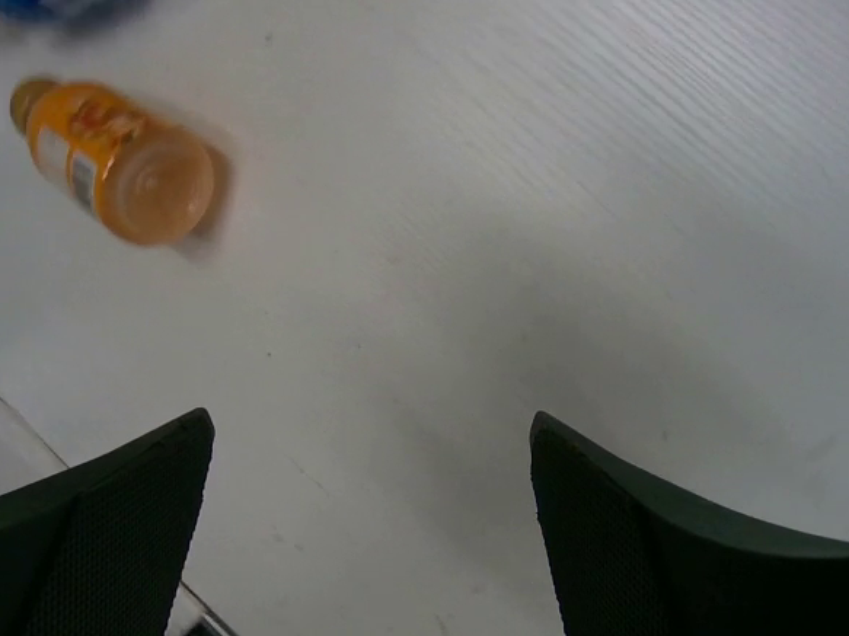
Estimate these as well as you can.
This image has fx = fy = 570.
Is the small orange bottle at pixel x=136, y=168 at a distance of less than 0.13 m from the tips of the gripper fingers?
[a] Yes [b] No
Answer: [b] No
